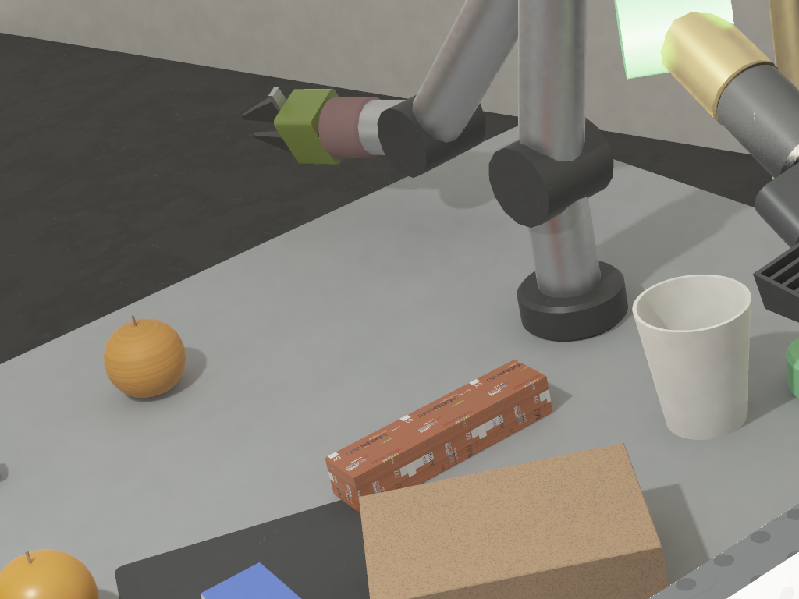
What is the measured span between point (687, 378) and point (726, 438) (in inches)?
2.58

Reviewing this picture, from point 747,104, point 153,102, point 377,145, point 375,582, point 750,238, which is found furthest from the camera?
point 153,102

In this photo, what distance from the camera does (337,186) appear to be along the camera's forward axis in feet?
13.295

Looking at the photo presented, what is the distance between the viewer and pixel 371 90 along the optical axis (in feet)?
14.862

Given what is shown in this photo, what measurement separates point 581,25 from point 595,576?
18.72 inches

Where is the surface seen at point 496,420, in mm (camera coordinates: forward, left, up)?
(1443, -78, -97)

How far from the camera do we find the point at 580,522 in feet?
4.013

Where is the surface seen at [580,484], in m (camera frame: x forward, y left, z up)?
(1.263, -0.127, -0.130)

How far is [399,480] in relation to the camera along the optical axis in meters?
1.405

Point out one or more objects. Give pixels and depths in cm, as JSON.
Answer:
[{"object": "cup", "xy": [701, 357], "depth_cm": 135.3}]

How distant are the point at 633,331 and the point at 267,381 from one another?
328 mm

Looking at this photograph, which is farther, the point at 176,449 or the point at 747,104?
the point at 176,449

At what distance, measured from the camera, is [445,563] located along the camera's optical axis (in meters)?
1.211

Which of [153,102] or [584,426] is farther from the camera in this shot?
[153,102]

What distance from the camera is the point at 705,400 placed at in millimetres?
1376

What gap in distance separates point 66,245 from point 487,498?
9.541 ft

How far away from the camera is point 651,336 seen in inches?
53.59

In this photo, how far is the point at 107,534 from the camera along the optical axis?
1.441m
